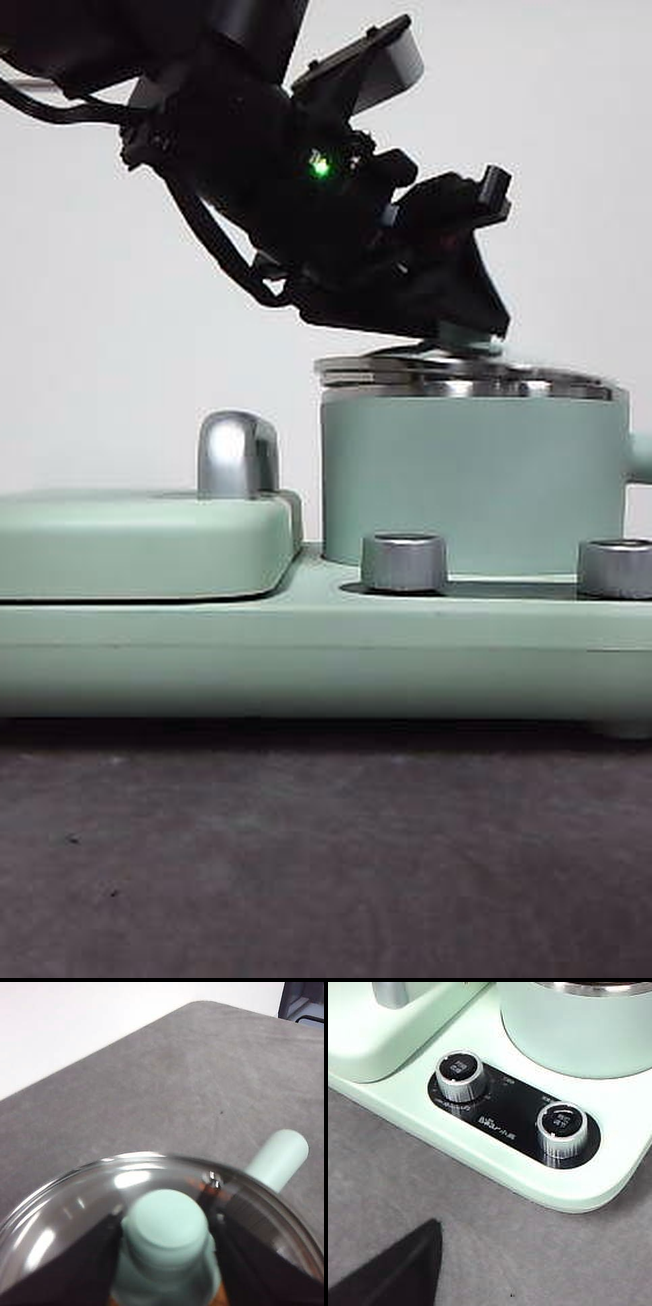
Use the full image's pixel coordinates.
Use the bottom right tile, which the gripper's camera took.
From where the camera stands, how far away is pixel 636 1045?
34.4 cm

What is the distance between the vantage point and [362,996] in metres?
0.394

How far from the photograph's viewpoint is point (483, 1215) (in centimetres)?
38.4

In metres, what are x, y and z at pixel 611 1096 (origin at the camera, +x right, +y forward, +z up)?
(0.086, 0.363, 0.034)

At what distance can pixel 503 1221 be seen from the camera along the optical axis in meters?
0.380

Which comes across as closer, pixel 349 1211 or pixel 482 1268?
pixel 482 1268

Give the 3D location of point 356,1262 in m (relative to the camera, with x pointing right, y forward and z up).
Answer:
(-0.090, 0.378, -0.080)

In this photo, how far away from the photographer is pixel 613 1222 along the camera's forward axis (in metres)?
0.368

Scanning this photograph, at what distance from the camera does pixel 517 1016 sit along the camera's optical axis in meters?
0.367

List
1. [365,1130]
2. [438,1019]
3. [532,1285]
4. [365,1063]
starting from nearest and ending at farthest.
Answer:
1. [532,1285]
2. [365,1063]
3. [438,1019]
4. [365,1130]

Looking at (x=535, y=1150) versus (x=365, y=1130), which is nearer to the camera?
(x=535, y=1150)

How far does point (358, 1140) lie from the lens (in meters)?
0.434

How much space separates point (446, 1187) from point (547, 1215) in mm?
79

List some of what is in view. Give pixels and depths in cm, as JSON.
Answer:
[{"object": "steamer", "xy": [596, 1009], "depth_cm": 31.5}]

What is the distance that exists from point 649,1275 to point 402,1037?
240 mm

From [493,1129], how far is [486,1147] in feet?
0.048

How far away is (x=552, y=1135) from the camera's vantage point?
329 mm

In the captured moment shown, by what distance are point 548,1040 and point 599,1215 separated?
130 millimetres
